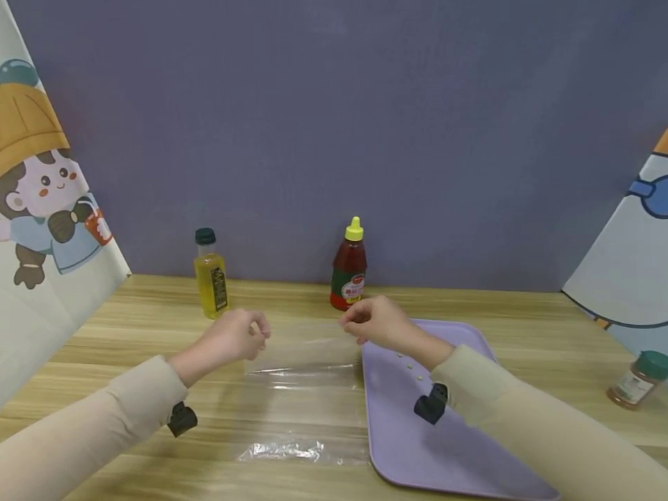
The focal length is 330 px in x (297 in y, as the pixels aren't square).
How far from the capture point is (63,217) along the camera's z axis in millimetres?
526

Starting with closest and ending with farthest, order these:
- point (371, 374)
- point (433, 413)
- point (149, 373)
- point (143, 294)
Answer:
point (149, 373) → point (433, 413) → point (371, 374) → point (143, 294)

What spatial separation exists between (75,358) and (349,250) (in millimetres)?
515

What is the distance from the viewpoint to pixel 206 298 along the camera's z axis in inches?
23.09

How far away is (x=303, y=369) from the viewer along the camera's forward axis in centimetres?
52.8

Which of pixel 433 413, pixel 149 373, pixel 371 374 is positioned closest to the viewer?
pixel 149 373

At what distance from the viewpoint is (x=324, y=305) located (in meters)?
0.681

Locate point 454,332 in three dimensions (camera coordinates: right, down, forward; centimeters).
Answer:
(21.7, 16.7, 62.5)

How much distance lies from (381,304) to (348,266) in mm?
195

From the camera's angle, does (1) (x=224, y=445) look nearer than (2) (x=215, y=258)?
Yes

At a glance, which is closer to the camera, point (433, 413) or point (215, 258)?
point (433, 413)

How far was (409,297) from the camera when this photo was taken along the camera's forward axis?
756 mm

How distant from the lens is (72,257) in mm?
549

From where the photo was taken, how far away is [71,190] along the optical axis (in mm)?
534

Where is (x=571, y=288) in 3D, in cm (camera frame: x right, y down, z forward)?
(51.8, 9.2, 78.2)

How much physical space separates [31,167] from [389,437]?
682 mm

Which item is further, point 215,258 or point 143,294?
point 143,294

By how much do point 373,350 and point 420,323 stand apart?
4.74 inches

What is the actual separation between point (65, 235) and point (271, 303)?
40.6cm

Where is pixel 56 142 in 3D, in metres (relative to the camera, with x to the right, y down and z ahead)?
(-0.465, -0.203, 0.495)

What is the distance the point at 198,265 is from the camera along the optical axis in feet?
1.832

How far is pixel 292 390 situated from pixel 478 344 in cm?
33.2

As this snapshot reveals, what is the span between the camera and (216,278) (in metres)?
0.576
